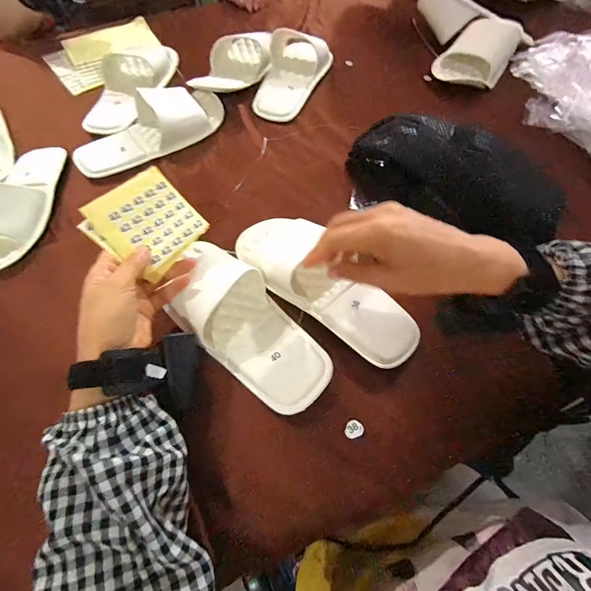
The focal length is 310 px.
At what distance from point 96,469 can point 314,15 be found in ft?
2.86

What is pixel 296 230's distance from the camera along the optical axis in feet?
1.27

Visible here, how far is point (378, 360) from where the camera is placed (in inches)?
12.56

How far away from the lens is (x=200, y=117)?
480mm

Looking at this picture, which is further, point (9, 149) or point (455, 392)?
point (9, 149)

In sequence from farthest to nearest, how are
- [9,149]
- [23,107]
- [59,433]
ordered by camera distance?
[23,107] > [9,149] > [59,433]

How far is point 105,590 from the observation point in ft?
0.67

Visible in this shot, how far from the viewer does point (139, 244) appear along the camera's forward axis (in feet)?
1.03

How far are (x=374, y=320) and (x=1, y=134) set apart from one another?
0.64m

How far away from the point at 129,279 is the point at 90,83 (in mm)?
518

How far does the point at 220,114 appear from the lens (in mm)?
509

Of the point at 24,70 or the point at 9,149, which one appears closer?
the point at 9,149

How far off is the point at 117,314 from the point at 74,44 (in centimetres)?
69.8

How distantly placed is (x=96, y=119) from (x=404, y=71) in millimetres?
544

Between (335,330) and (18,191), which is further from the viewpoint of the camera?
(18,191)

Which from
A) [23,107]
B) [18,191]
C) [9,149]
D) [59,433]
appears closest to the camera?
[59,433]

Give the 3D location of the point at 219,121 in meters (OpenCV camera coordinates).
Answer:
(-0.123, -0.284, 0.508)

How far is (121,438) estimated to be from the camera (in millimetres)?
235

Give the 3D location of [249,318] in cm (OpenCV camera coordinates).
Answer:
(-5.1, 2.5, 34.8)

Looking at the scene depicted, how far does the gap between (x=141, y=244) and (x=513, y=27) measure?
2.275 ft

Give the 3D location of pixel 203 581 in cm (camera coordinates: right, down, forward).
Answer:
(-6.5, 20.1, 22.0)

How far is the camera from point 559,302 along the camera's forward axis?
0.23 m

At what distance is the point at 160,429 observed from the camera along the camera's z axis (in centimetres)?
25.0
